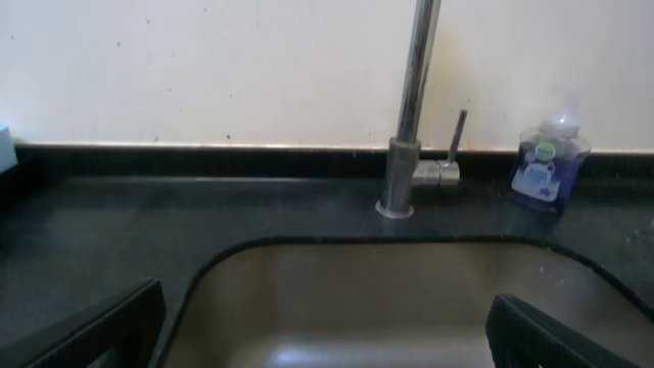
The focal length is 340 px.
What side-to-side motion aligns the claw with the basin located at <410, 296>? For the basin located at <410, 296>: 6.5 centimetres right.
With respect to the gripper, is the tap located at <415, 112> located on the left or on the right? I'd say right.
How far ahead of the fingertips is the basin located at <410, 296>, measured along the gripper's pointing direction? 12.8 centimetres in the pointing direction.
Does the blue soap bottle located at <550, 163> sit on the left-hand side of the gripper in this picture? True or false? false
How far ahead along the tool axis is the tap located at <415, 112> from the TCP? 26.5 centimetres more.
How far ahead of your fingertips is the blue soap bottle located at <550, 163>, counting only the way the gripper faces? About 26.8 centimetres along the axis.
